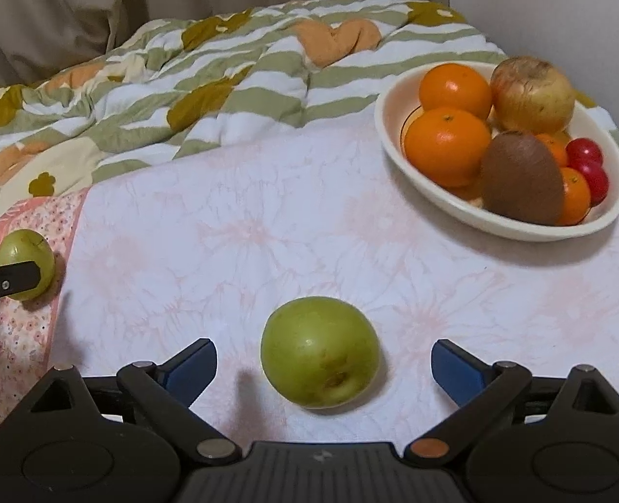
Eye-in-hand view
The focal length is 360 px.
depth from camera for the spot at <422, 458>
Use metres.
0.054 metres.
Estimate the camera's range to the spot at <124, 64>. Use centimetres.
83.9 centimetres.
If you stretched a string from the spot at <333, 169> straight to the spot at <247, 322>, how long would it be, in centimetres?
12.5 centimetres.
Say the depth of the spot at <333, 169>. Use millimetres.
257 millimetres.
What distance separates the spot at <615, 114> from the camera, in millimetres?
533 millimetres.
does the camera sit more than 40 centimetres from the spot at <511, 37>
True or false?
True.
